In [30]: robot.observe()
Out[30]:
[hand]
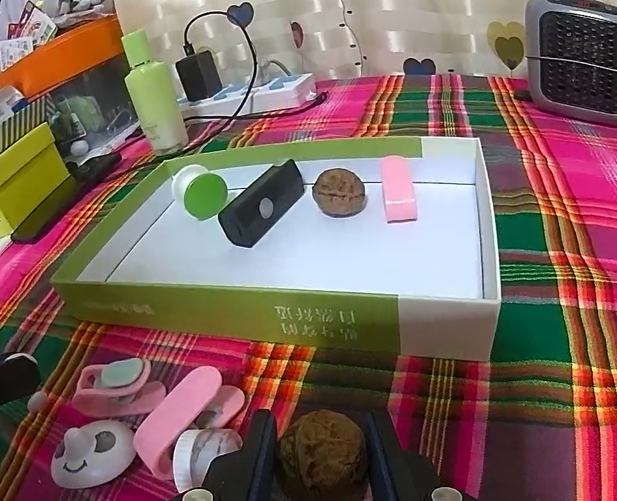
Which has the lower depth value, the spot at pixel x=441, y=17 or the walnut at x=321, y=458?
the walnut at x=321, y=458
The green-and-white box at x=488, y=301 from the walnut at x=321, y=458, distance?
3.1 inches
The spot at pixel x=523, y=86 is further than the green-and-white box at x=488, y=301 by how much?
11.7 inches
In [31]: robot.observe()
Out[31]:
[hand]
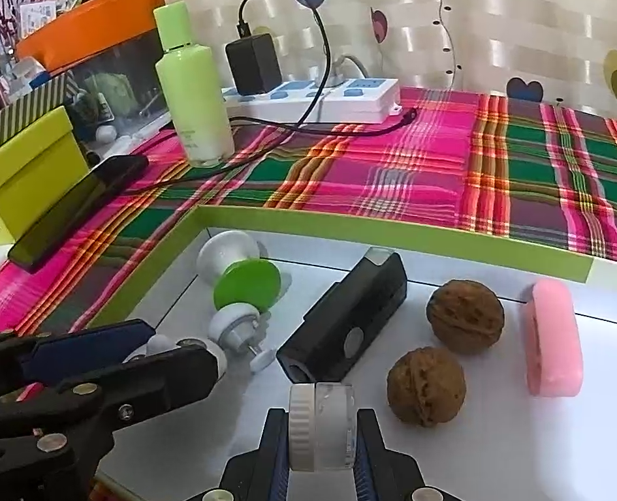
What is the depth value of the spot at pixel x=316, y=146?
13.2 inches
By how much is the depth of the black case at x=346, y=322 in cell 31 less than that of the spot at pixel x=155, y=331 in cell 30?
2.2 inches
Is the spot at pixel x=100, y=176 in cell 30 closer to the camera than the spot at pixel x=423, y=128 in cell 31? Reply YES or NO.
NO
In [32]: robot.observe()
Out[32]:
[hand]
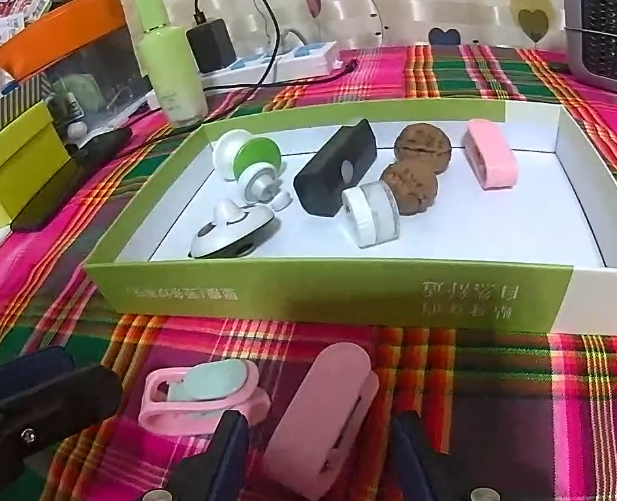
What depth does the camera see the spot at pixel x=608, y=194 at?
5.6 inches
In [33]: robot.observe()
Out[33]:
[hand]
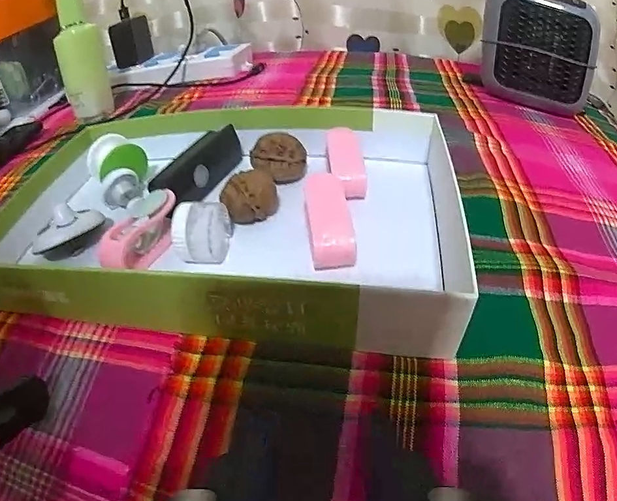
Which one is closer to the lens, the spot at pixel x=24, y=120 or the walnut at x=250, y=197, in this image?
the walnut at x=250, y=197
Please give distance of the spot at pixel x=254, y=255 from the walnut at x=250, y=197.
1.1 inches
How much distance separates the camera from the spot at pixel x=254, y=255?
7.3 inches
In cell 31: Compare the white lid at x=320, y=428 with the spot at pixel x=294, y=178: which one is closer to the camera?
the white lid at x=320, y=428
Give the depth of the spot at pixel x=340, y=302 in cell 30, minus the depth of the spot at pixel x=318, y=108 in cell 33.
-3.2 inches
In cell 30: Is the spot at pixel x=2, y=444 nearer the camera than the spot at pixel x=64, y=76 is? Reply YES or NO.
YES
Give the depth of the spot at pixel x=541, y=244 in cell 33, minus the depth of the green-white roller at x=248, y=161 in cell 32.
-1.7 inches
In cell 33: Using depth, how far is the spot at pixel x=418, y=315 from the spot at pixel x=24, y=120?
24.7 inches
